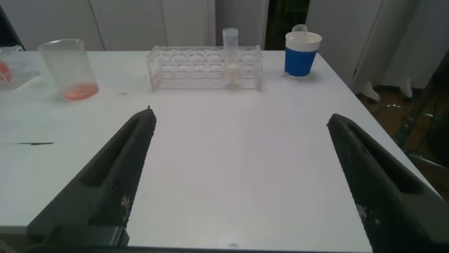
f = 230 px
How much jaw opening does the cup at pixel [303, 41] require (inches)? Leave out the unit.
2.7
